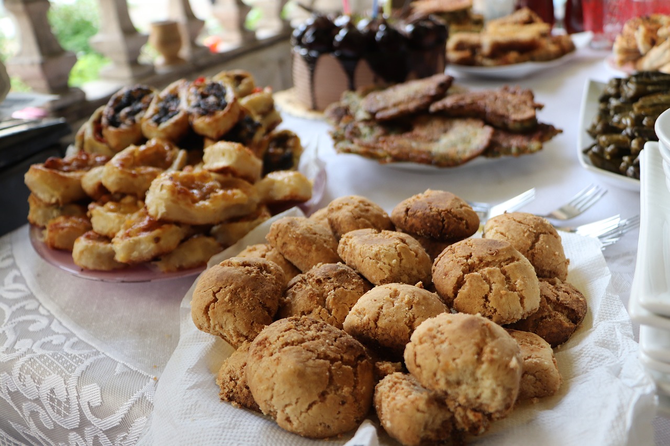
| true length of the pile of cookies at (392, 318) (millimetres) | 256 |
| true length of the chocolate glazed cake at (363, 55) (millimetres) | 204 |
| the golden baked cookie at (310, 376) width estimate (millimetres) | 70 |
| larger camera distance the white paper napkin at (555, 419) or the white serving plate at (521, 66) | white serving plate |
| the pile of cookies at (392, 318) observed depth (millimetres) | 501 |
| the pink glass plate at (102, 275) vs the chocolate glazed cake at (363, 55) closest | pink glass plate |
